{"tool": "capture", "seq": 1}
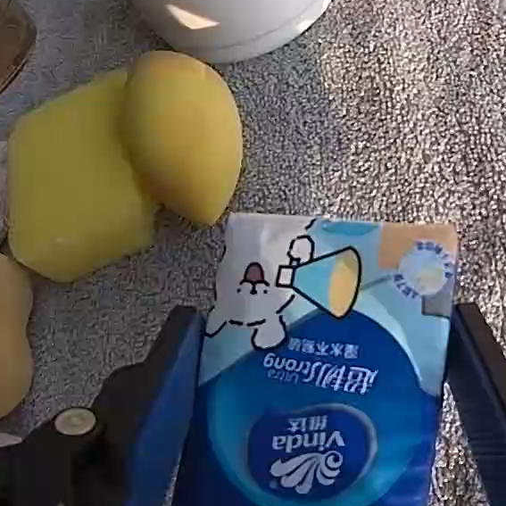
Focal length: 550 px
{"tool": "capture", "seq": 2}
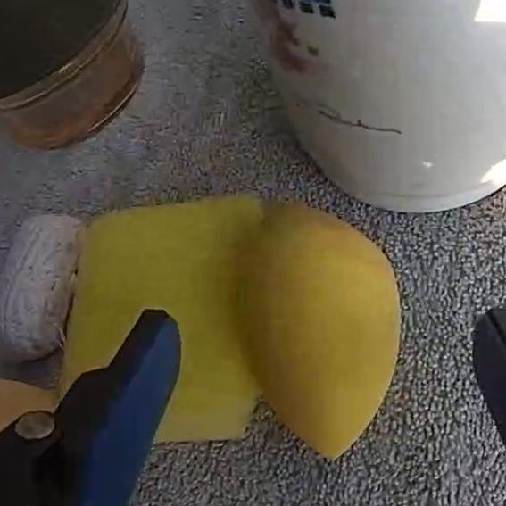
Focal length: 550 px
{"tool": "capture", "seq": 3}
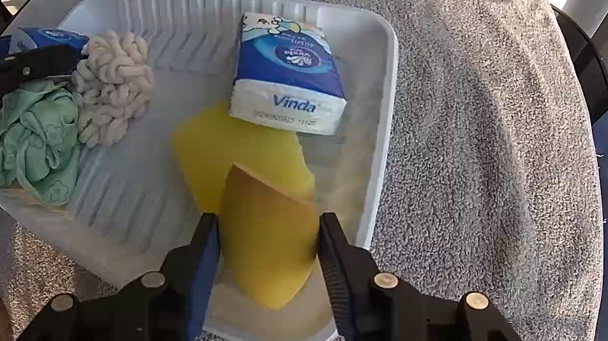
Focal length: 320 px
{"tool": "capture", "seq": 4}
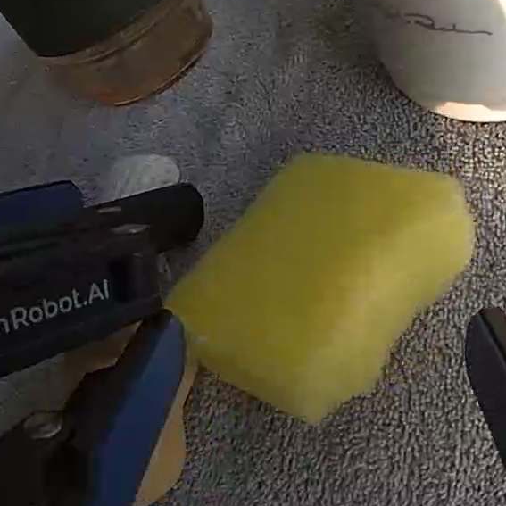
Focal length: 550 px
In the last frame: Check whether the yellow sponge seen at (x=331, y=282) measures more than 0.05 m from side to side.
yes

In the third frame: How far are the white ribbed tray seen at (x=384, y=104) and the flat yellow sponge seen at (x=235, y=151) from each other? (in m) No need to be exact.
The distance is about 0.08 m.

